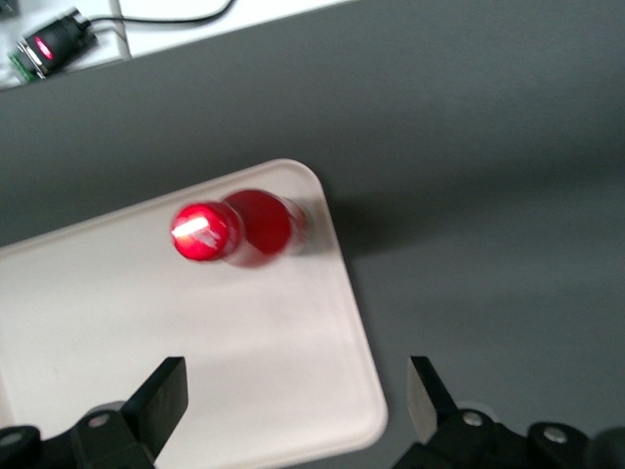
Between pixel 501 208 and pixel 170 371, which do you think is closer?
pixel 170 371

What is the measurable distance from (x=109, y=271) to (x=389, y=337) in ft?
0.88

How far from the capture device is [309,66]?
0.33m

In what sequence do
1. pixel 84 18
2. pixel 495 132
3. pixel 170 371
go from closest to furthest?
pixel 170 371 < pixel 495 132 < pixel 84 18

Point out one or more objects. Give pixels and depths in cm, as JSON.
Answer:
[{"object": "coke bottle", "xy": [239, 230], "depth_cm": 18.5}, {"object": "tray", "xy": [147, 323], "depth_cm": 35.4}]

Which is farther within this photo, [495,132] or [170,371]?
[495,132]

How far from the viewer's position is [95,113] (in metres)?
0.35

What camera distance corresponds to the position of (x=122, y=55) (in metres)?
0.35

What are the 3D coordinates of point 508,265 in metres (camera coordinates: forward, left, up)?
(0.328, -0.167, -0.026)

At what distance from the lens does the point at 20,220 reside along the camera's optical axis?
1.181 ft

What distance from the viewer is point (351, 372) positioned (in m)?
0.34

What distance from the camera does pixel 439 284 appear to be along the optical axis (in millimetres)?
333

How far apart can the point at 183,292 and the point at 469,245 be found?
26.3cm

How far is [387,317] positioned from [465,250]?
9.1 cm

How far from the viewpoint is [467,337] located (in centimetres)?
33.3

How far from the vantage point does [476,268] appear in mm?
330

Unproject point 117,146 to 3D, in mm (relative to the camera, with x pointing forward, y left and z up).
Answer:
(350, 187, 83)

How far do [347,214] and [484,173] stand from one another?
125mm
